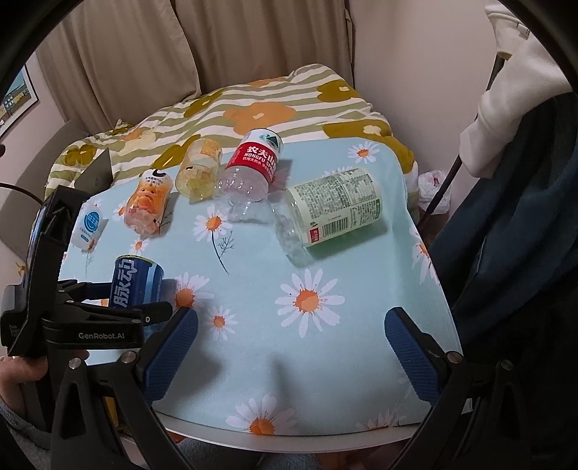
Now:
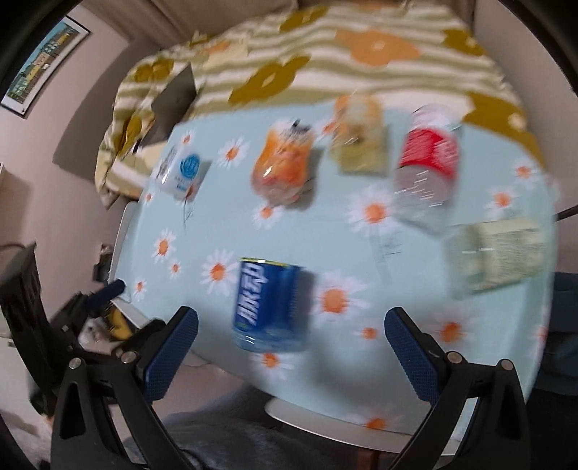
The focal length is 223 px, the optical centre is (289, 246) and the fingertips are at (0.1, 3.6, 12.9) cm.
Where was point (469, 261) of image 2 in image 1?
[296, 227]
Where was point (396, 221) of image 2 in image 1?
[232, 223]
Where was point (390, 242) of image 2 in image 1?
[227, 239]
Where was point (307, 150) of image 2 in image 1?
[165, 191]
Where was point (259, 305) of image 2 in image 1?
[129, 291]
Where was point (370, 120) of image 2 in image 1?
[209, 157]
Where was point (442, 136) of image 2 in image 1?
[254, 142]
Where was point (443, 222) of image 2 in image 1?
[270, 210]
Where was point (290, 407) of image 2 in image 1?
[174, 421]
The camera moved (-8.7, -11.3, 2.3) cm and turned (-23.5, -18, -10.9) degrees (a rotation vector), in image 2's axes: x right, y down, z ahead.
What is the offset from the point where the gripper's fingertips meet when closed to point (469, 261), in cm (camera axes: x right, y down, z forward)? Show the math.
In image 1: (296, 227)
Lens distortion: large, but it mostly cancels out here
With the camera's turn undone = (296, 227) rotated by (23.5, 18, 10.9) degrees = (390, 130)
Shift in y = 130 - 261 = -131 px
Pixels from centre = 130 - 246 = -116 px
Depth = (focal length × move down - pixels from centre × move ahead) / shift = (223 × (-11.3) - (-116) × 2.3) / (-131) = (-2519.9 - (-266.8)) / (-131) = -2253.1 / (-131) = 17.2 cm
Right of the camera ≈ 18.3 cm
Down from the camera ≈ 1.5 cm
From the fingertips = (right, down, depth) - fingertips = (18.3, 1.5, 17.2) - (0.1, 3.6, 12.9) = (18.2, -2.1, 4.3) cm
Is that point where the fingertips would close? no
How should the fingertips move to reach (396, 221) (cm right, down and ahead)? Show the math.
In image 1: (232, 223)
Lens distortion: small
With the camera's turn undone = (232, 223) rotated by (23.5, 18, 10.9) degrees = (316, 117)
Shift in y = 117 - 221 = -104 px
Pixels from centre = 117 - 246 = -129 px
Depth = (focal length × move down - pixels from centre × move ahead) / shift = (223 × (-11.3) - (-129) × 2.3) / (-104) = (-2519.9 - (-296.7)) / (-104) = -2223.2 / (-104) = 21.4 cm
Right of the camera ≈ 11.2 cm
Down from the camera ≈ -2.6 cm
From the fingertips = (right, down, depth) - fingertips = (11.2, -2.6, 21.4) - (0.1, 3.6, 12.9) = (11.1, -6.2, 8.5) cm
Is that point where the fingertips would close? no
